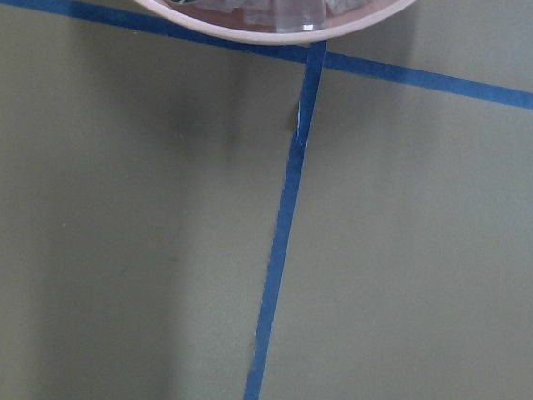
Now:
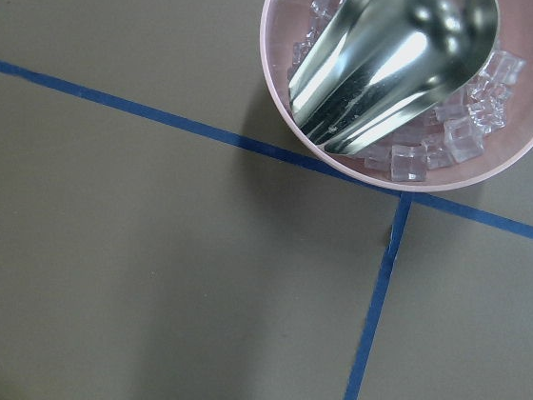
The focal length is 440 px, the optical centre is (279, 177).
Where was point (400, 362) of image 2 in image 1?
[322, 270]
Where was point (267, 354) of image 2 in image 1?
[157, 285]
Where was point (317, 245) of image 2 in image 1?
[202, 141]
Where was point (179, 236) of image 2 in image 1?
[12, 153]
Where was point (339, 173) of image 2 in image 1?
[220, 40]
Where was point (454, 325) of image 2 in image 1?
[385, 218]
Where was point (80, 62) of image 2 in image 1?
out of view
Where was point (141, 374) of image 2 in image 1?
[0, 331]
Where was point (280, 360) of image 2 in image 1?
[174, 289]
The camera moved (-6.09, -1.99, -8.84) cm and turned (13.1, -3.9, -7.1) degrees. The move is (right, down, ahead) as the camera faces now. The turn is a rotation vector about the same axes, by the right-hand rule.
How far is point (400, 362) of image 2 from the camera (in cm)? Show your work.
In image 1: (322, 270)
Lens distortion: small
With the camera's turn undone = (322, 270) rotated by (-13.1, 3.9, 7.1) degrees = (338, 391)
Parallax in x = 338 - 400 = -62 px
Pixels from centre = 338 - 279 = 59 px
Depth = (focal length * move right - pixels from centre * move ahead) / parallax = (440 * (-6.09) - 59 * (-8.84)) / (-62) = (-2679.6 - (-521.56)) / (-62) = -2158.04 / (-62) = 34.8 cm
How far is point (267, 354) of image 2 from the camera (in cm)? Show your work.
In image 1: (157, 285)
Lens distortion: small
With the camera's turn undone = (157, 285) rotated by (-13.1, 3.9, 7.1) degrees = (160, 381)
Parallax in x = 160 - 267 = -107 px
Pixels from centre = 160 - 279 = -119 px
Depth = (focal length * move right - pixels from centre * move ahead) / parallax = (440 * (-6.09) - (-119) * (-8.84)) / (-107) = (-2679.6 - 1051.96) / (-107) = -3731.56 / (-107) = 34.9 cm
